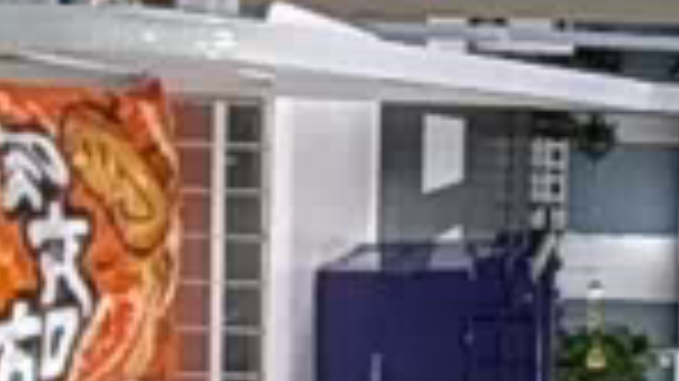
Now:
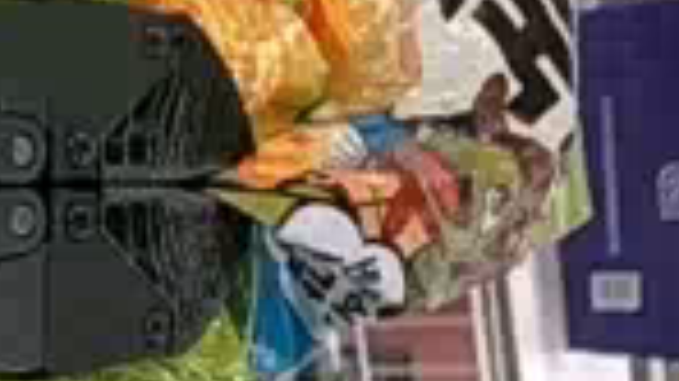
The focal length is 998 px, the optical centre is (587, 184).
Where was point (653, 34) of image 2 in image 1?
[427, 303]
